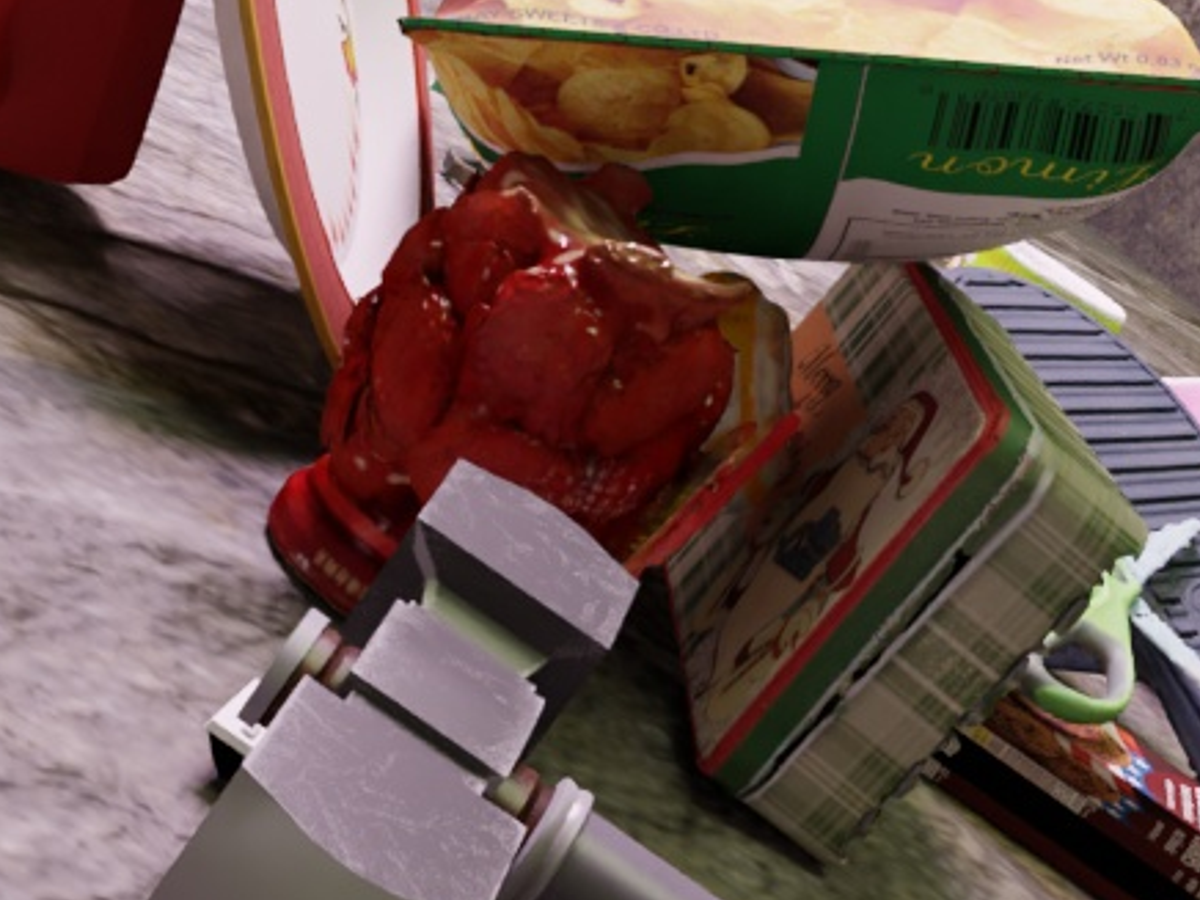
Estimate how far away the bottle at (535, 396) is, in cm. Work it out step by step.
Edges: (319, 423), (796, 423)
Physical span: about 10.8 cm
Span in pixels = 796 - 319 = 477 px
Focal length: about 2530 px
Distance = focal length * physical span / span in pixels = 2530 * 10.8 / 477 = 57.3 cm
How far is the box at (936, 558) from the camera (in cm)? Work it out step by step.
Edges: (1059, 406), (697, 768)
Physical span: about 13.4 cm
Span in pixels = sqrt((1059 - 697)^2 + (768 - 406)^2) = 512 px
Distance = focal length * physical span / span in pixels = 2530 * 13.4 / 512 = 66.2 cm
